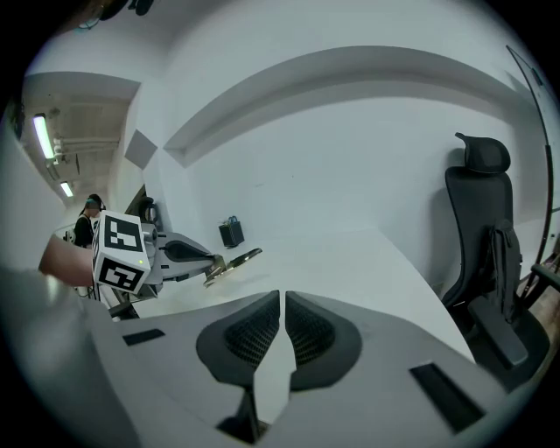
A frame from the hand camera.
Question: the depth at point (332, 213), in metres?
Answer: 0.587 m

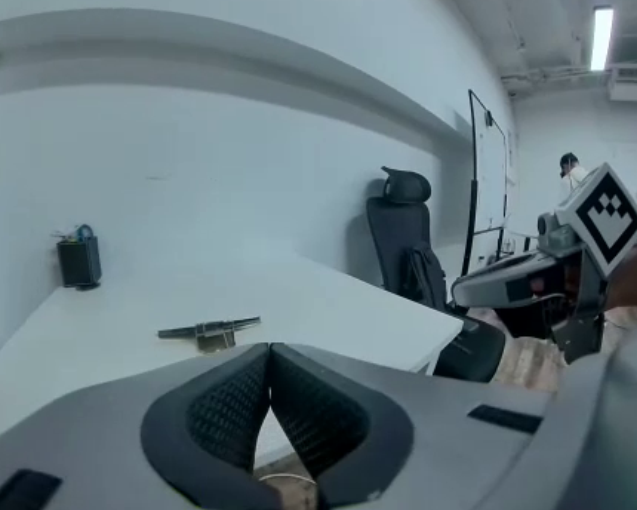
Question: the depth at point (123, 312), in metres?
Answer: 0.361 m

